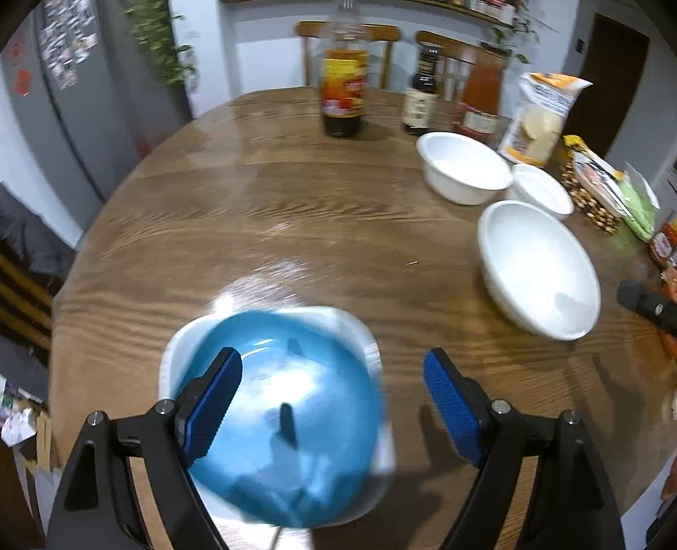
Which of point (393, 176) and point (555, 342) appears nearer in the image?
point (555, 342)

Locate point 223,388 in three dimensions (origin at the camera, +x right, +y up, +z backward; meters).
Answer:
(-0.043, -0.043, -0.089)

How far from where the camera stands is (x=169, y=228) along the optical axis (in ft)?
0.880

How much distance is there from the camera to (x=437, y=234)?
0.275 metres

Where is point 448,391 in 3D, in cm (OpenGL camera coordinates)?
(4.0, -4.2, -8.6)

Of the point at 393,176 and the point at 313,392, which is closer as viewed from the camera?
the point at 313,392

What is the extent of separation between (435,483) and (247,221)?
0.302m

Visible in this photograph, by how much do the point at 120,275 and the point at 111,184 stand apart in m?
1.195

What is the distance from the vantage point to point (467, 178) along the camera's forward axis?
1.030 ft

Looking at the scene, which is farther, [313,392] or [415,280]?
[415,280]

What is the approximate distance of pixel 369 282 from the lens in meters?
0.241

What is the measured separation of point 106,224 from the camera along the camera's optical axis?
274 millimetres

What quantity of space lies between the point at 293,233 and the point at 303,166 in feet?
0.368

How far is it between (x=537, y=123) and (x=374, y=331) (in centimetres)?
41.3

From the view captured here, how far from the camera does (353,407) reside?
0.166 metres

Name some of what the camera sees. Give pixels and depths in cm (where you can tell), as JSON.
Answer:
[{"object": "blue bowl", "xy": [290, 414], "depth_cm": 17.3}, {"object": "white square dish", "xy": [370, 348]}]

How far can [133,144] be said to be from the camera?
0.784m

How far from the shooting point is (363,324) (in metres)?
0.221
